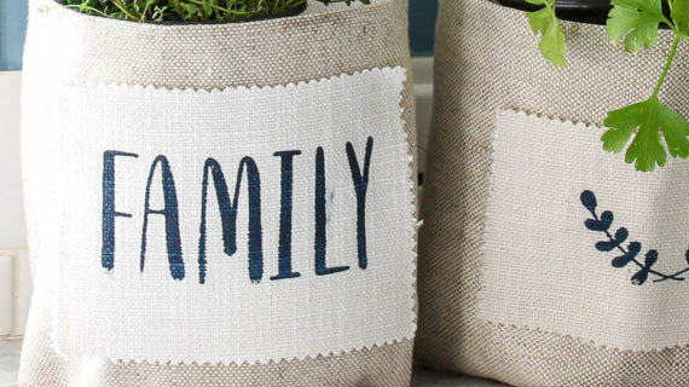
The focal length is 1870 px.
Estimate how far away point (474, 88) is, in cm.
74.6
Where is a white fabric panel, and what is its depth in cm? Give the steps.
Position in the image: (230, 282)
Endpoints: (59, 227), (411, 213)
Apparent size = √((411 - 59)² + (227 - 213)²) = 352 px
Real size ≈ 13.3 cm
Depth = focal length · real size / apparent size = 1870 · 13.3 / 352 = 70.7 cm
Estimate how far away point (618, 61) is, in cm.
71.5
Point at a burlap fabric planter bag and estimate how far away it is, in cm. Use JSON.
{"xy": [219, 209], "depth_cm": 69.8}
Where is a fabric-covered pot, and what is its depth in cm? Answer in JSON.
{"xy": [608, 223], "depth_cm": 72.3}
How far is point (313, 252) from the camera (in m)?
0.708
